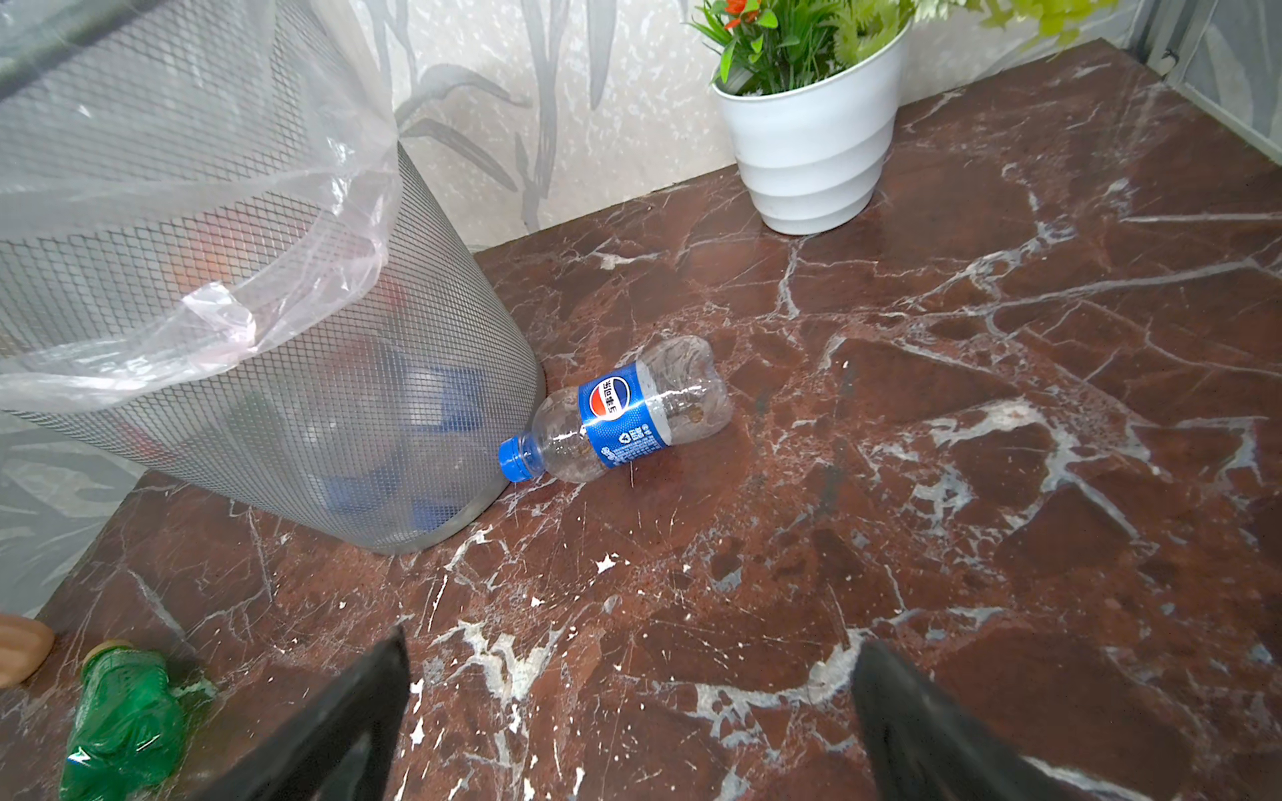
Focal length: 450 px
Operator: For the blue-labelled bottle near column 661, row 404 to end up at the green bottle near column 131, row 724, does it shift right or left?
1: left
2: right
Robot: 1
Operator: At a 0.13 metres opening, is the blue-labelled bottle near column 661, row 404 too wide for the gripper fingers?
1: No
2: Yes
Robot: 1
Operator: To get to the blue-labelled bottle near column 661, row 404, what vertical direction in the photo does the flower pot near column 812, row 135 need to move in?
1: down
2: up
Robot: 1
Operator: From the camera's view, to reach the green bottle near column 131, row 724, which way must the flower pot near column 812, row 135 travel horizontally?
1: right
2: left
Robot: 2
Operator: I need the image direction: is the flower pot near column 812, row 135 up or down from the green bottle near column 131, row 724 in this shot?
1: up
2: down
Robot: 1
